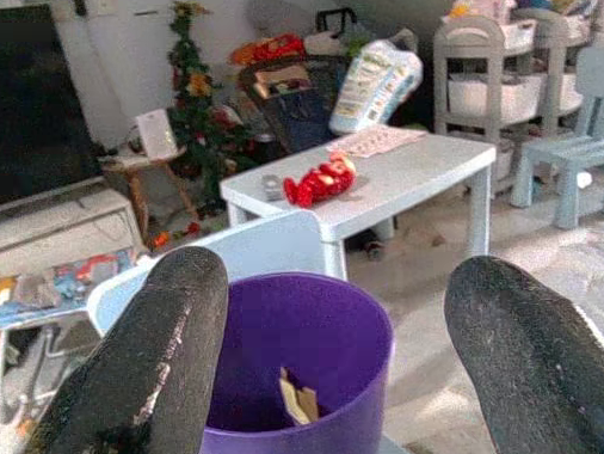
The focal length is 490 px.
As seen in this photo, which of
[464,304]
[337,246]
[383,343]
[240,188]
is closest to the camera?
[464,304]

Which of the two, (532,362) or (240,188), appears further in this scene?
(240,188)

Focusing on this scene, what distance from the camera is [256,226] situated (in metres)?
0.744

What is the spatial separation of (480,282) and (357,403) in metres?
0.374

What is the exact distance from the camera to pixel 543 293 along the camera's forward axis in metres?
0.080

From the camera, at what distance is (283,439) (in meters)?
0.413

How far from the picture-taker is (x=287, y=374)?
0.722m

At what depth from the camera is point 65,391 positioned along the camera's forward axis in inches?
2.42

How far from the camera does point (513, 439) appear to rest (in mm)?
74

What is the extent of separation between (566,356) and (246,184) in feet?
4.467

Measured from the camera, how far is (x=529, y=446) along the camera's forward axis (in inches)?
2.72

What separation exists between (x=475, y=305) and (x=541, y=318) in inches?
0.78

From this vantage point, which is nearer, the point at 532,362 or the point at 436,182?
the point at 532,362

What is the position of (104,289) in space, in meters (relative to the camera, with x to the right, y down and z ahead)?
(-0.254, 0.081, 0.628)

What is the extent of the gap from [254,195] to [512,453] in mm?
1266

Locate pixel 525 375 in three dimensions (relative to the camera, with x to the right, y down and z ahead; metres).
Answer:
(0.032, 0.022, 0.070)

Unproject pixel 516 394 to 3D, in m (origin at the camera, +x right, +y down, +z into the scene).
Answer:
(0.032, 0.025, 0.073)

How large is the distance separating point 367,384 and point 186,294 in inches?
24.21

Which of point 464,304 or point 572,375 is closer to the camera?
point 572,375

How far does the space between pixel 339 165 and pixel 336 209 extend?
132 millimetres

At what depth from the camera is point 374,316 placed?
2.011 feet

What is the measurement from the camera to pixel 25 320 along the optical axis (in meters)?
1.076

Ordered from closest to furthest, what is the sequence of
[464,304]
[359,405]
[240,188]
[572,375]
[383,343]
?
[572,375] < [464,304] < [359,405] < [383,343] < [240,188]
